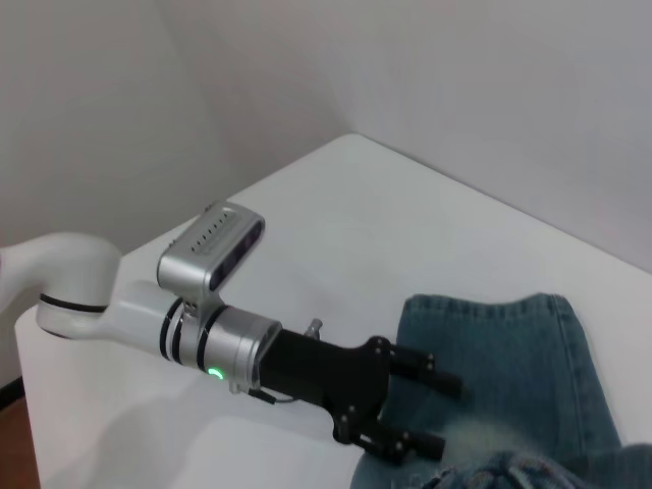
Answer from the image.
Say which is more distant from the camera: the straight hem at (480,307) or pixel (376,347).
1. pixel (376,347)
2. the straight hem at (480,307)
2
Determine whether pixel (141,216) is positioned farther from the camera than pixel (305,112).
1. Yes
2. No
1
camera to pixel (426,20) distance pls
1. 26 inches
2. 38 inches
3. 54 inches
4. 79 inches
1
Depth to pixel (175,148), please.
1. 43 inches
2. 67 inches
2
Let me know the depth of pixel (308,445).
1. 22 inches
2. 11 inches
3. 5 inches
1
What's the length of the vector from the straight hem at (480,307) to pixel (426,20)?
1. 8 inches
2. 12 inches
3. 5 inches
2
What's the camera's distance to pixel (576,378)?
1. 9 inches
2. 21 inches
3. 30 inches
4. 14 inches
2
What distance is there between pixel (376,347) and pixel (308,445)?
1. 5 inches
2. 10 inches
1
